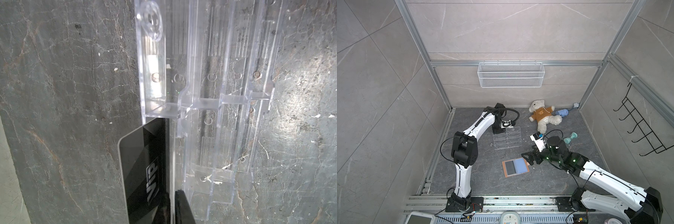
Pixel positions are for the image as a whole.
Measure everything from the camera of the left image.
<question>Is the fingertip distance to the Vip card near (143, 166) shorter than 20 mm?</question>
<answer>Nope.</answer>
